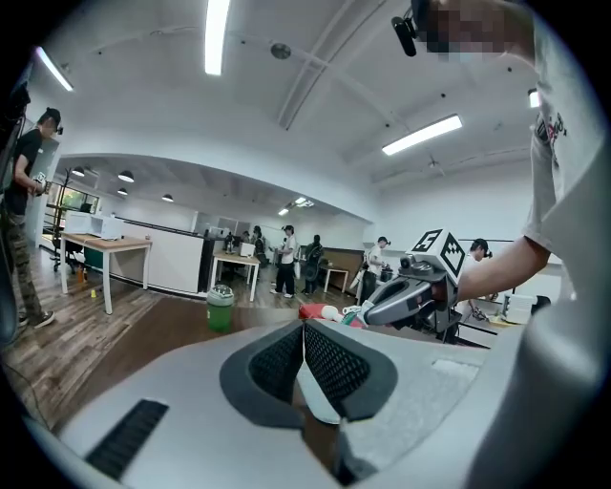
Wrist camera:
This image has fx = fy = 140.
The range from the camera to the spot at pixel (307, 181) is 280 centimeters.
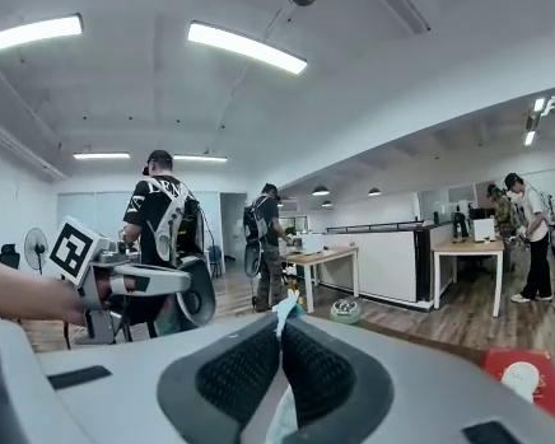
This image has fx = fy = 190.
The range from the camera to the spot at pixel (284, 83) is 310 centimeters.
